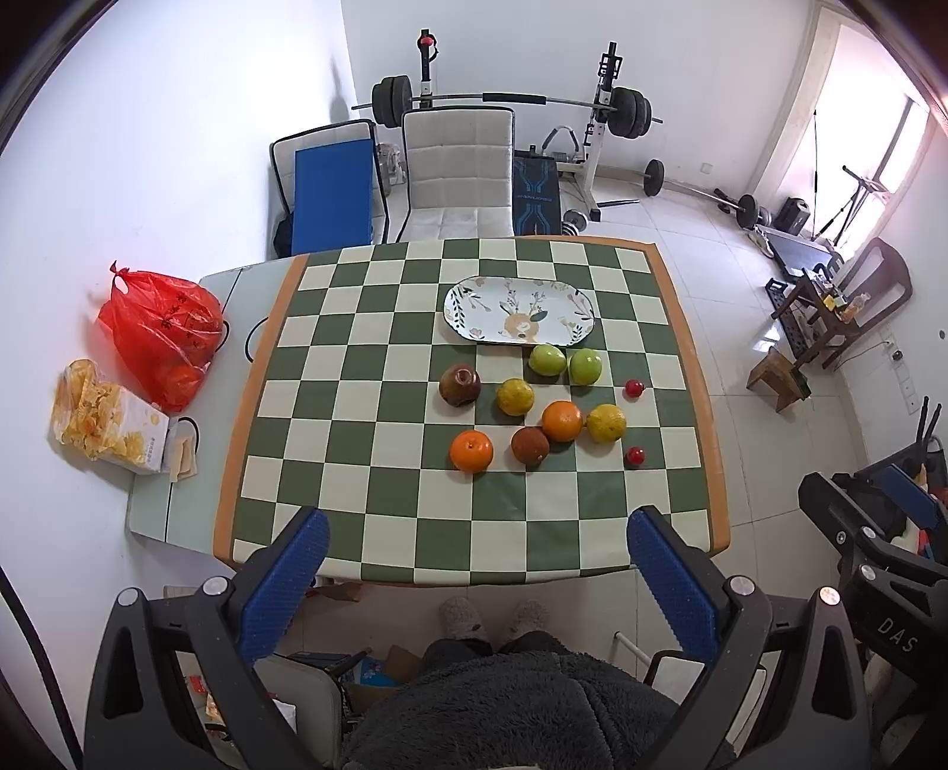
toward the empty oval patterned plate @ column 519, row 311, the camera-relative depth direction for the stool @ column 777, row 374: closer
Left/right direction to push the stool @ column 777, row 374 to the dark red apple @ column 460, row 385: left.
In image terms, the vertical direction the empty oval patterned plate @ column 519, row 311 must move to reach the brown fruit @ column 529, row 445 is down.
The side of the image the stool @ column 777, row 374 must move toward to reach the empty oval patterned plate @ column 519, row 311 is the left.
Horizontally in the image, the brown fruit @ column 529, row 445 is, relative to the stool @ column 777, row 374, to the left.
